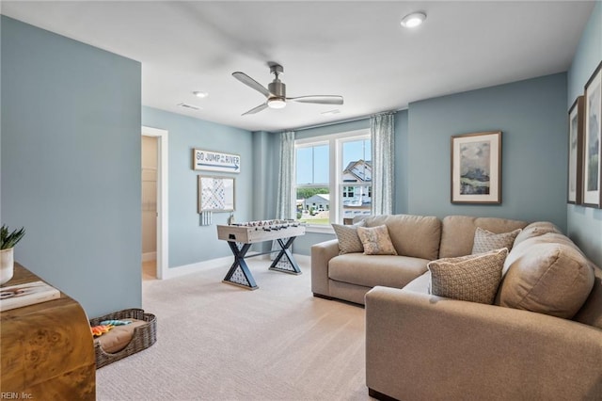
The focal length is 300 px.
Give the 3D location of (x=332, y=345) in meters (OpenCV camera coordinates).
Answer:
(0.26, 1.18, 2.44)

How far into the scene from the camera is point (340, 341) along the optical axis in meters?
2.52

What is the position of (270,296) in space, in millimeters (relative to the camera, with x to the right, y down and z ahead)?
(-370, 1157, 3645)

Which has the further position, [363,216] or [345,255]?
[363,216]

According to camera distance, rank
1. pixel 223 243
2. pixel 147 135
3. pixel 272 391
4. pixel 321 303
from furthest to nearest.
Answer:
pixel 223 243 > pixel 147 135 > pixel 321 303 > pixel 272 391

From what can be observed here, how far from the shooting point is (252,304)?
3.36 m

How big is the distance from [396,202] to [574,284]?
130 inches

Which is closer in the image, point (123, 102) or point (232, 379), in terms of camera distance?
point (232, 379)

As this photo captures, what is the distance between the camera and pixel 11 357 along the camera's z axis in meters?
0.85

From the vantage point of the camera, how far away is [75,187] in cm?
247

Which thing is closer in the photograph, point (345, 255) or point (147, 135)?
point (345, 255)

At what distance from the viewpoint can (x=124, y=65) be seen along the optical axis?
2764 millimetres

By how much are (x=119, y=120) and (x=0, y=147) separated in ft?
2.81

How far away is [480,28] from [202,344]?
129 inches

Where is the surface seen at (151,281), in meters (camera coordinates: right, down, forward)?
(-2.12, 1.15, 4.27)

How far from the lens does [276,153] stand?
5957 millimetres

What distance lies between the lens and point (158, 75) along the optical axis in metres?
3.16

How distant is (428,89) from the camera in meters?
3.61

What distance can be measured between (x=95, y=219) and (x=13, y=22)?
5.06ft

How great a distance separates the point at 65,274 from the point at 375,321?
2.43 m

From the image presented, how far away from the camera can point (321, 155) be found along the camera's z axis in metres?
5.52

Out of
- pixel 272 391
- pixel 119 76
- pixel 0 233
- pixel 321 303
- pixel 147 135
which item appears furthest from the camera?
pixel 147 135

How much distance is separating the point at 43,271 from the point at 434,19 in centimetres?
346
